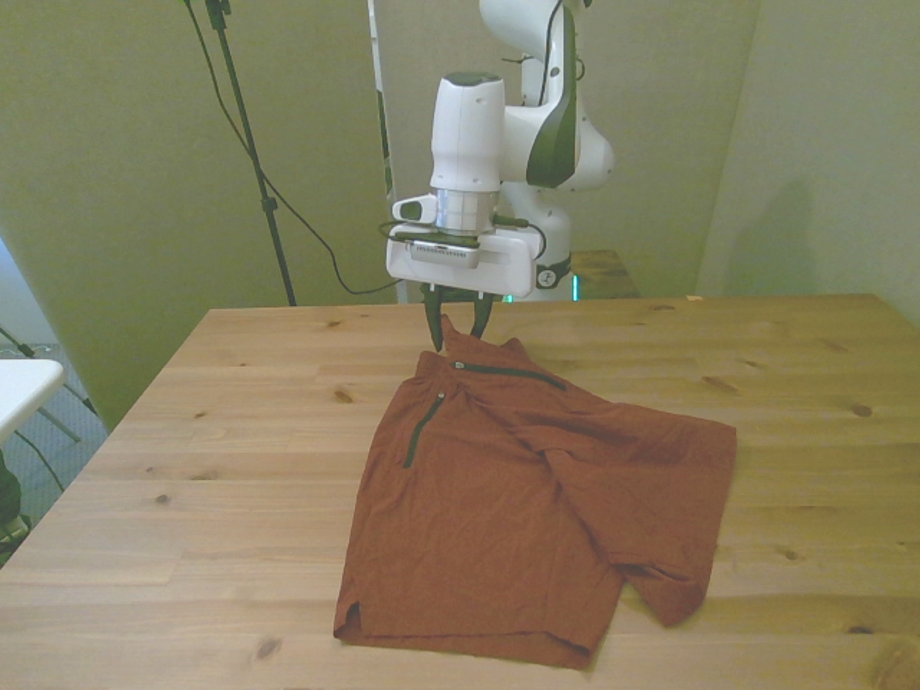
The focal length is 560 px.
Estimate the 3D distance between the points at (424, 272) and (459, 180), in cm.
13.5
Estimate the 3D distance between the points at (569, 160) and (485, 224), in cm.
13.9
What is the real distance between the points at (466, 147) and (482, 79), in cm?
7.5
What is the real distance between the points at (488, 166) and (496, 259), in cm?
11.2
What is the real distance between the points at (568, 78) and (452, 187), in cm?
22.7
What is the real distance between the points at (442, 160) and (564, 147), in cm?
15.7
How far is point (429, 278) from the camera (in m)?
0.740
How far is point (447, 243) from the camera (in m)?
0.717
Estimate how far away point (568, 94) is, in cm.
71.8
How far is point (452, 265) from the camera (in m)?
0.722
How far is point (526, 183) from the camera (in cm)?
74.1
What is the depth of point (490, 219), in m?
0.690
